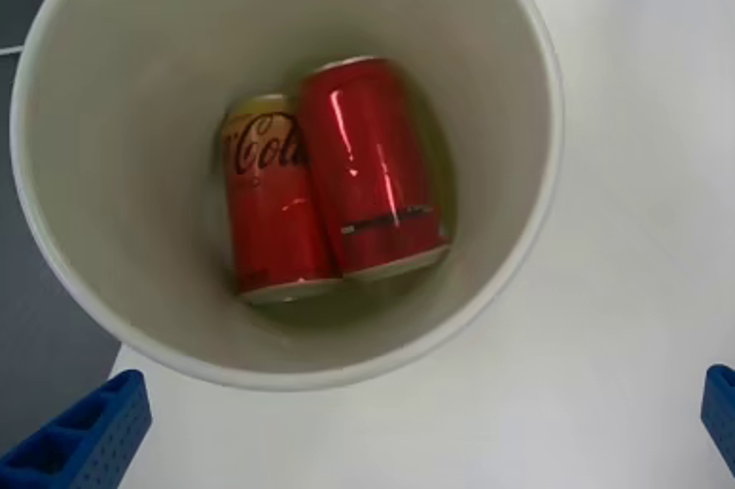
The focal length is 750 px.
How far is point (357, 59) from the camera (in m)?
0.429
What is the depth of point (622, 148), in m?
0.546
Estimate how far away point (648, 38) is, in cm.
56.8
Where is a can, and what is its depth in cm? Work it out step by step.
Location: (372, 184)
Edge pixels: (338, 64), (397, 273)
Apparent size = √((397 − 338)² + (273 − 64)²) = 217 px
Physical size ≈ 12.3 cm
Distance from the camera = focal length × physical size ÷ apparent size = 750 × 12.3 ÷ 217 = 42.5 cm
